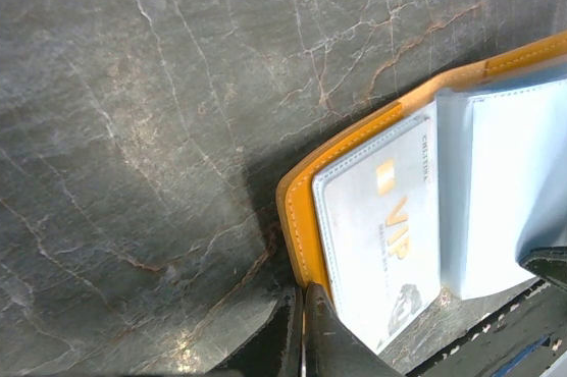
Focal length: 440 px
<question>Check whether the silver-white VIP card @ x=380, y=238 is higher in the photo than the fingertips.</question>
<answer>Yes.</answer>
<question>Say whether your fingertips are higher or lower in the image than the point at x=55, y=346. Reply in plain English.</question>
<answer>The fingertips are higher in the image.</answer>
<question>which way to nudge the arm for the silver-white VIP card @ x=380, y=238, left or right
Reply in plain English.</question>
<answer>To reach the silver-white VIP card @ x=380, y=238, the hand has to go right.</answer>
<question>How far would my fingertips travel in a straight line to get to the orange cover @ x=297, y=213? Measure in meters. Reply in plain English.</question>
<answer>From the fingertips, the distance to the orange cover @ x=297, y=213 comes to 0.033 meters.</answer>
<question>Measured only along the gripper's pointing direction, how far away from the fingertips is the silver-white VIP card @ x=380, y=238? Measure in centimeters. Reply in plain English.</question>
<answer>The gripper's remaining advance to be level with the silver-white VIP card @ x=380, y=238 is 1.9 centimeters.</answer>
